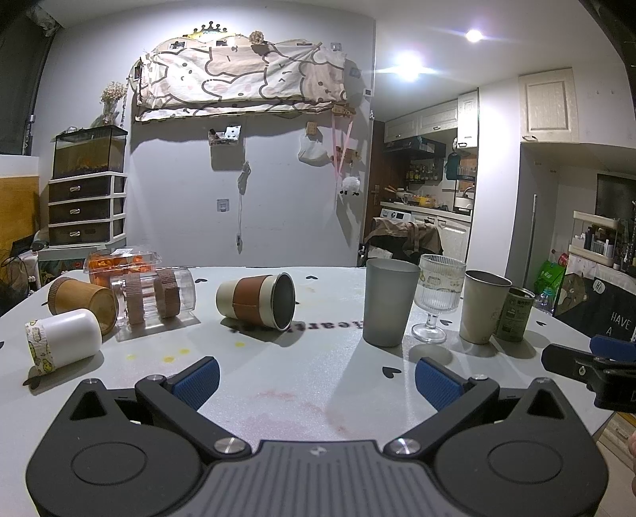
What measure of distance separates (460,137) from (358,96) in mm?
1303

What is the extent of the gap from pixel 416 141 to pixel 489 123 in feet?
3.904

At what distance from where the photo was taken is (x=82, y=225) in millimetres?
885

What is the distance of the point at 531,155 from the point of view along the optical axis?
1.434m

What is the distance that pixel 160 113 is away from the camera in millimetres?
979

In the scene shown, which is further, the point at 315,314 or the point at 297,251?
the point at 297,251

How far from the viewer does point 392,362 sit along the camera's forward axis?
0.365 m

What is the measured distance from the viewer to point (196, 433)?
0.064 meters

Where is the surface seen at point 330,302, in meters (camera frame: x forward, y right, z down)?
(0.559, 0.026, 0.024)

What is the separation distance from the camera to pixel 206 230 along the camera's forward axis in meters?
1.251

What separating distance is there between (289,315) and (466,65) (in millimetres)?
2085

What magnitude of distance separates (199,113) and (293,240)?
0.735 m

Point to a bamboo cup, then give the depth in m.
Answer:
(82,302), 0.311 m

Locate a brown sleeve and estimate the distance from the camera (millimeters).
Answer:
(253, 305), 399 millimeters

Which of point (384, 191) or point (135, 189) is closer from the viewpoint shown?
point (135, 189)

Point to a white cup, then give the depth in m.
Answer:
(66, 342), 0.245 m

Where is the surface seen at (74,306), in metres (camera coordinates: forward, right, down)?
(0.311, -0.337, 0.024)

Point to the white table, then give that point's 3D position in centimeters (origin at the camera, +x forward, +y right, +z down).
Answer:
(302, 382), at (31.4, -1.5, 10.2)

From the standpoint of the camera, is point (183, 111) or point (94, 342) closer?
point (94, 342)

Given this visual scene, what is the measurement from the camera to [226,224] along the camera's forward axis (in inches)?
49.88

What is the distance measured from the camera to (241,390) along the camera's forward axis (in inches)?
11.42
